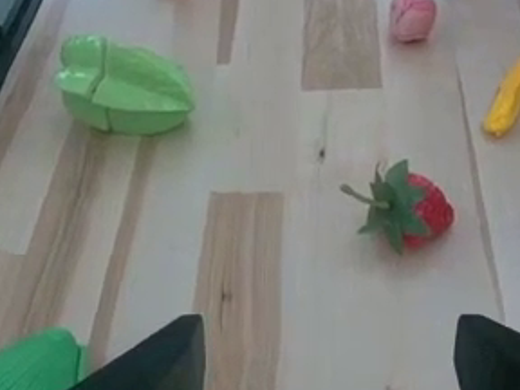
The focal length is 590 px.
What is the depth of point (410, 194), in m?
0.249
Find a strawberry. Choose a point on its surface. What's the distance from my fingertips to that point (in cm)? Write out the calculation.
Where the fingertips would meet: at (332, 339), depth ≈ 10.9 cm
Strawberry: at (408, 213), depth ≈ 24.8 cm
Ahead = object depth − fingertip depth = 24.8 − 10.9 = 13.9 cm
Right of the fingertips ≈ 4.6 cm
Down from the fingertips ≈ -3.0 cm
Distance = √(ahead² + right² + down²) = √(13.9² + 4.6² + (-3.0)²) = 14.9 cm
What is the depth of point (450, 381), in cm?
23.0
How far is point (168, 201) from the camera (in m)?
0.294
